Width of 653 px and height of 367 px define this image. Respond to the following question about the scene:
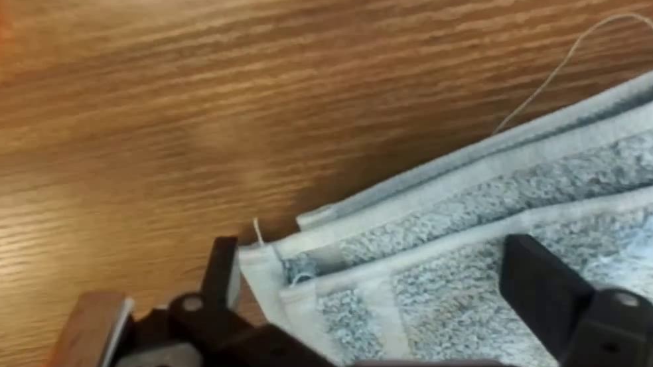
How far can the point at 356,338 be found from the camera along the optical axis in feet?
0.573

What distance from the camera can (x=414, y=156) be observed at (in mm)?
169

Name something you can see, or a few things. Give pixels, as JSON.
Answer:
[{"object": "thread", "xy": [630, 15]}]

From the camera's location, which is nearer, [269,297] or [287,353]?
[287,353]

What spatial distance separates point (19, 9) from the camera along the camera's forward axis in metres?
0.153

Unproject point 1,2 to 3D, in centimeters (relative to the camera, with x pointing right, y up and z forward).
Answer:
(-10.4, 5.8, 15.2)

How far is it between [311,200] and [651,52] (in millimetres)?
116

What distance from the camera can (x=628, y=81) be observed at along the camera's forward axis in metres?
0.159

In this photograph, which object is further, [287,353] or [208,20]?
[208,20]

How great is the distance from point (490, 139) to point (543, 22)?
0.124 ft

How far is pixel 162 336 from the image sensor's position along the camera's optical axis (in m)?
0.107

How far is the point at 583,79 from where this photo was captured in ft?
0.532

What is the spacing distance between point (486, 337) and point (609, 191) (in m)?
0.062

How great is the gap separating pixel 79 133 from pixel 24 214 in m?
0.041

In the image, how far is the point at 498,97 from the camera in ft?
0.537

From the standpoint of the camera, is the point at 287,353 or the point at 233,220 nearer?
the point at 287,353

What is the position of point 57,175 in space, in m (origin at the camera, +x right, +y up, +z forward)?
(-0.097, 0.003, 0.170)

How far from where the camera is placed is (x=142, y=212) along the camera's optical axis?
17.5 centimetres
